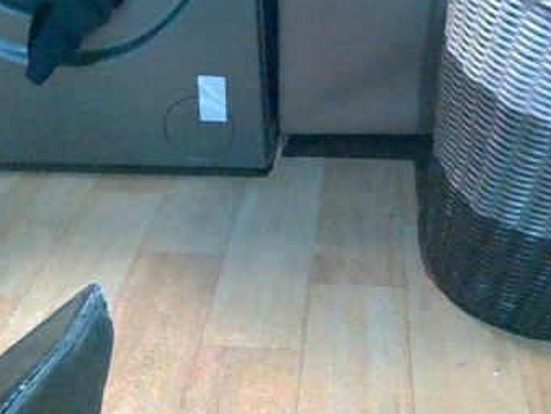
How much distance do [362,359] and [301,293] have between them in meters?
0.13

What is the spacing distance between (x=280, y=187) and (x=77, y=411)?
980 millimetres

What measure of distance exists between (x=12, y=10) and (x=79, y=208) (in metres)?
0.32

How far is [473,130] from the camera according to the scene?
0.70m

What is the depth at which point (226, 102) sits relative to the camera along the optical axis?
1.02 m

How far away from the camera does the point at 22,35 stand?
989 millimetres

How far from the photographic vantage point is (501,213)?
72.2cm

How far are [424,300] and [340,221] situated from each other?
0.638ft

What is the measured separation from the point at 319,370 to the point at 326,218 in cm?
28.8

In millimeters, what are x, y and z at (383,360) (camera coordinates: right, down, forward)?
(128, 180, 780)

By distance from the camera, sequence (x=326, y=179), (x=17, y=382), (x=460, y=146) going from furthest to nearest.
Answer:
(x=326, y=179)
(x=460, y=146)
(x=17, y=382)

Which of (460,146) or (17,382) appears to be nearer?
(17,382)

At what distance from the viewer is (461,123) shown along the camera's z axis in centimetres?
71.7

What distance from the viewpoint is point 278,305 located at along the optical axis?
860 millimetres

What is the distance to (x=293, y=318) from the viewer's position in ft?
2.76

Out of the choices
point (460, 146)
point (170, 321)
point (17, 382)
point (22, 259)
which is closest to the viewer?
point (17, 382)

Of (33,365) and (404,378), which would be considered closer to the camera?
(33,365)

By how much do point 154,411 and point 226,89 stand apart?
0.49 meters

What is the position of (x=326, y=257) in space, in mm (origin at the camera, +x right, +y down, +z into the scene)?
(73, 70, 929)

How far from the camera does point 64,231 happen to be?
1001mm

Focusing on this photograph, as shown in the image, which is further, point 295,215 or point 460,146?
point 295,215

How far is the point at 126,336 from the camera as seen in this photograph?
82.7cm

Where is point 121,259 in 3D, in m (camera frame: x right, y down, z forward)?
(-0.217, 0.072, 0.947)
